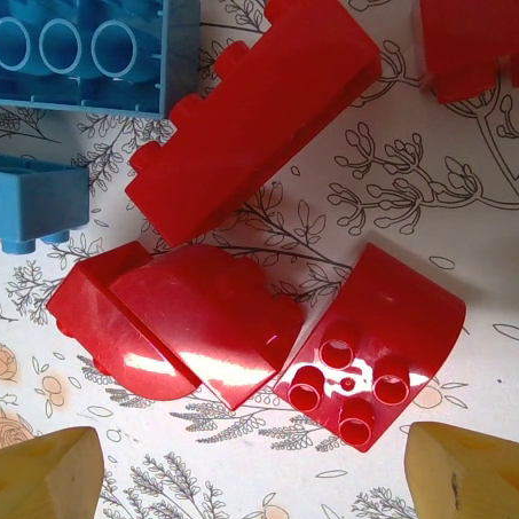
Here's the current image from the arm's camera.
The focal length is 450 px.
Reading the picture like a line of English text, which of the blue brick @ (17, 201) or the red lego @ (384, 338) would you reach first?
the blue brick
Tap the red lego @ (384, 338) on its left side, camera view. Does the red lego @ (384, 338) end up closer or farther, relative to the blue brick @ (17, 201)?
farther
